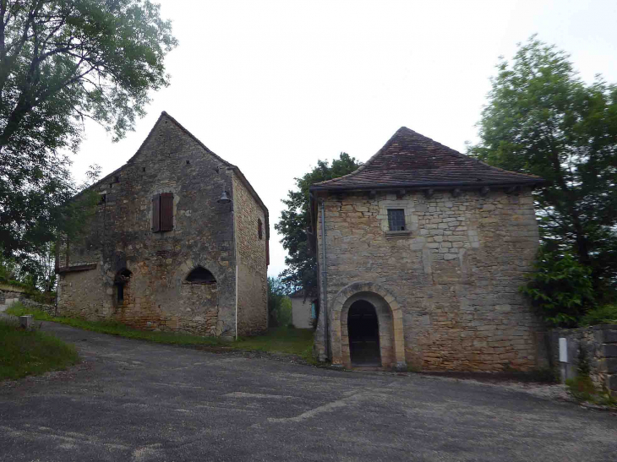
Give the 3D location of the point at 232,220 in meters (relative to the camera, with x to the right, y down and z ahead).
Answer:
(-2.86, -0.38, 15.21)

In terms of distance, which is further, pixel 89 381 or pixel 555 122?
pixel 555 122

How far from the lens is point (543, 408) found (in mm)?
7176

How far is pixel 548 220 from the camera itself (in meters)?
14.4

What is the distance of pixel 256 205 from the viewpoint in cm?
1955

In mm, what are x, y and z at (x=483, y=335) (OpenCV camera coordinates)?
(4762, 2860, 10984)

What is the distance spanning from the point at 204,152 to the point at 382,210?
8073 mm

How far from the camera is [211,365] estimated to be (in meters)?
9.92

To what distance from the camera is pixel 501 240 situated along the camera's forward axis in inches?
453

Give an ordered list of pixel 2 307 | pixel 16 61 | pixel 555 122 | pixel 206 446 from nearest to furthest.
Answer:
pixel 206 446 → pixel 16 61 → pixel 555 122 → pixel 2 307

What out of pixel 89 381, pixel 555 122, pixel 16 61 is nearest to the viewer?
pixel 89 381

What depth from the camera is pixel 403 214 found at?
11898 millimetres

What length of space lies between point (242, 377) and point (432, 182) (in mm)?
7449

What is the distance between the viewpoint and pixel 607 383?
745 cm

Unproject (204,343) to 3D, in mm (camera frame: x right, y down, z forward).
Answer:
(-3506, 3807, 13633)

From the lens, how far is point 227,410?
5922 millimetres

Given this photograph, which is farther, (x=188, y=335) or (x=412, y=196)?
(x=188, y=335)

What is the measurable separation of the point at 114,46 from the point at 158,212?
22.7 ft

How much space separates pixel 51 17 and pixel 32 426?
9738 millimetres

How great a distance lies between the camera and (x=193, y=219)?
51.4ft

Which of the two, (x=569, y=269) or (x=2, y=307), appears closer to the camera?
(x=569, y=269)

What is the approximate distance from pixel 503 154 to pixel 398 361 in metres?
8.74

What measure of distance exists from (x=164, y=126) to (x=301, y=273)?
1095 centimetres
